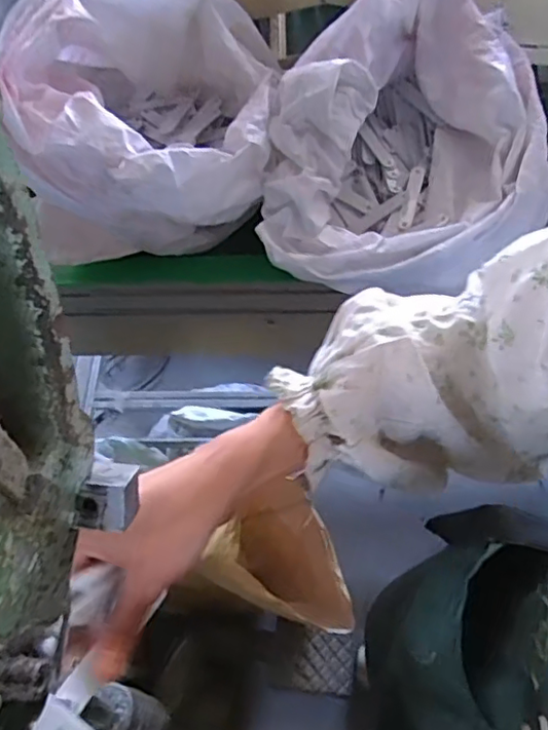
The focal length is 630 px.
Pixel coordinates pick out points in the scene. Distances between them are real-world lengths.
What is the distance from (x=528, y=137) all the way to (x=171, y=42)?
1.388 ft

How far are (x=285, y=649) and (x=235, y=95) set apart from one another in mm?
951

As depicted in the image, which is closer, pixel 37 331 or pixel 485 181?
pixel 37 331

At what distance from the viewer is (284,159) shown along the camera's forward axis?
2.259 feet

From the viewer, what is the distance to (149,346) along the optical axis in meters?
0.928

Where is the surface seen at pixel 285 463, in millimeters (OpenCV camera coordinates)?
(6, 54, 347)

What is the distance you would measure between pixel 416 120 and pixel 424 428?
574 millimetres

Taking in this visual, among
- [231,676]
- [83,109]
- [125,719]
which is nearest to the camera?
[125,719]

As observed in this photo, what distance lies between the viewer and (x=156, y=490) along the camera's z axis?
1.066 feet

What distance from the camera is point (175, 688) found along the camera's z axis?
3.713 ft

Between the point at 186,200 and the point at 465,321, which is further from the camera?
the point at 186,200

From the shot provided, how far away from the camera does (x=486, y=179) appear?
728 mm

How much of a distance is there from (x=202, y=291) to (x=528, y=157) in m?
0.390

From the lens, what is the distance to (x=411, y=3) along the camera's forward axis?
29.52 inches

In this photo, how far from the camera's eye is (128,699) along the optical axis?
15.77 inches

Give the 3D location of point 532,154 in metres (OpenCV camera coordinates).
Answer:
(0.272, -0.222, 0.663)

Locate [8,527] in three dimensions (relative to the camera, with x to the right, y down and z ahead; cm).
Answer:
(-7.3, 4.5, 17.5)

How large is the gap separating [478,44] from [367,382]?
553 millimetres

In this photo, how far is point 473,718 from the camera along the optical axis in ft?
1.340

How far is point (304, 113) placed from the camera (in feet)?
2.095

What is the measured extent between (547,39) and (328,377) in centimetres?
75.8

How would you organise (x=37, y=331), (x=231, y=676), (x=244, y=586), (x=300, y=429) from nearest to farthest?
1. (x=37, y=331)
2. (x=300, y=429)
3. (x=244, y=586)
4. (x=231, y=676)
